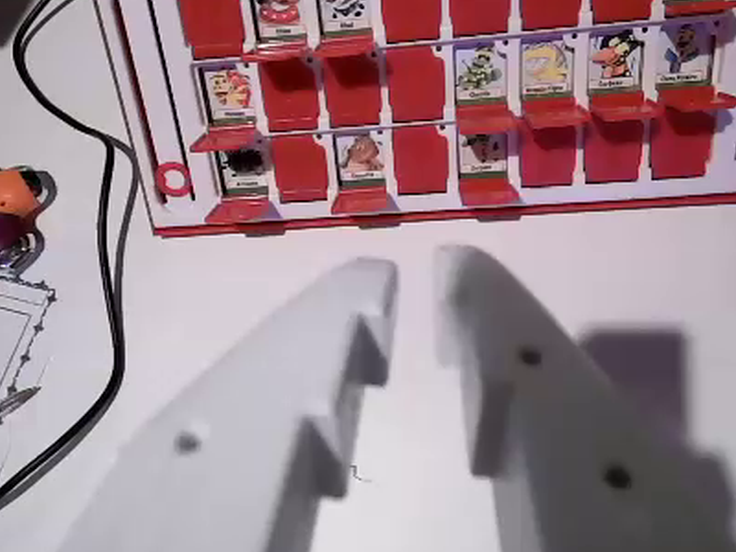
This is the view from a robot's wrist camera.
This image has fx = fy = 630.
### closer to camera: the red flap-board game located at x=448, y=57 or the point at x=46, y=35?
red flap-board game located at x=448, y=57

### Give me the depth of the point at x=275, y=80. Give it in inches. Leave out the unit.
11.9

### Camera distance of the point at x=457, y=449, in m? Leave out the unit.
0.309

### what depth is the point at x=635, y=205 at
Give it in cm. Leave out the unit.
32.7

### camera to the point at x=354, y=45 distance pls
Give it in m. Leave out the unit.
0.281

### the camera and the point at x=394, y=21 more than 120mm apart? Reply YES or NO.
YES

